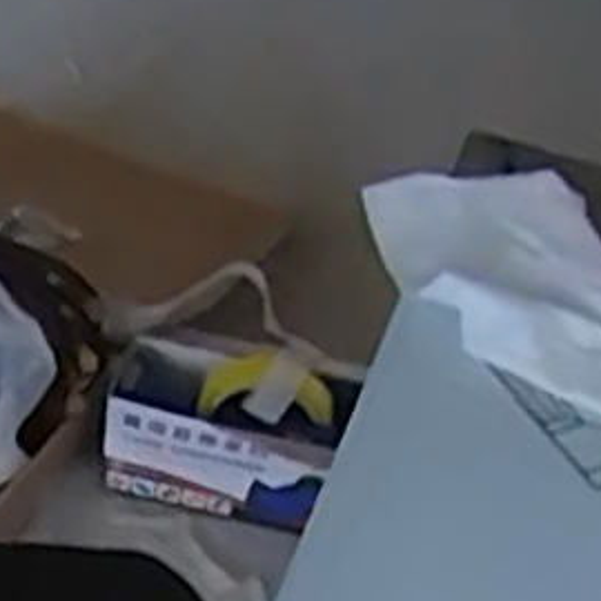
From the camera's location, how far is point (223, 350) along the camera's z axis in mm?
1091

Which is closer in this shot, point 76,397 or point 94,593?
point 94,593

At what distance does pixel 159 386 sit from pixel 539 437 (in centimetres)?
55.5

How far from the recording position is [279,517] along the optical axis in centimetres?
106.2

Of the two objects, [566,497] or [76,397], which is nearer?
[566,497]

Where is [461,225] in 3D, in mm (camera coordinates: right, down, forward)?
(71, -32, 643)

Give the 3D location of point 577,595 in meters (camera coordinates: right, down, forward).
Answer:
(0.098, 0.104, 0.506)

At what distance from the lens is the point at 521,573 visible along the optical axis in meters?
0.517

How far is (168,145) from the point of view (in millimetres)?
1756

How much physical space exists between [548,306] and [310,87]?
38.21 inches

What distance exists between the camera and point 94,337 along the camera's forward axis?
1.069 meters

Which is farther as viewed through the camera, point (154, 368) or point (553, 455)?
point (154, 368)

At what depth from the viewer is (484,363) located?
22.99 inches

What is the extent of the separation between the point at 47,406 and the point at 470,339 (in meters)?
0.469

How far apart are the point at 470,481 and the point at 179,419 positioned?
1.694ft

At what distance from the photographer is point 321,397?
105.4cm

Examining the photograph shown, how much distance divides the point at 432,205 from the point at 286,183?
2.943 ft

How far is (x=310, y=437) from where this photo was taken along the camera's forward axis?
1.034 metres

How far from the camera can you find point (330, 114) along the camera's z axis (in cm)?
149.1

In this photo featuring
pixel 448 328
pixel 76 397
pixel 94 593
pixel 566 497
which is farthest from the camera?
pixel 76 397

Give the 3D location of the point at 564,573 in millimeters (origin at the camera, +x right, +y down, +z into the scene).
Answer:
(95, 98, 516)

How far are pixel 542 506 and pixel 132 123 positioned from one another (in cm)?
136.8

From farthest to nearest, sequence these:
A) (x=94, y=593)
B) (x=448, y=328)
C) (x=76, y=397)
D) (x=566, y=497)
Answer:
(x=76, y=397), (x=448, y=328), (x=566, y=497), (x=94, y=593)
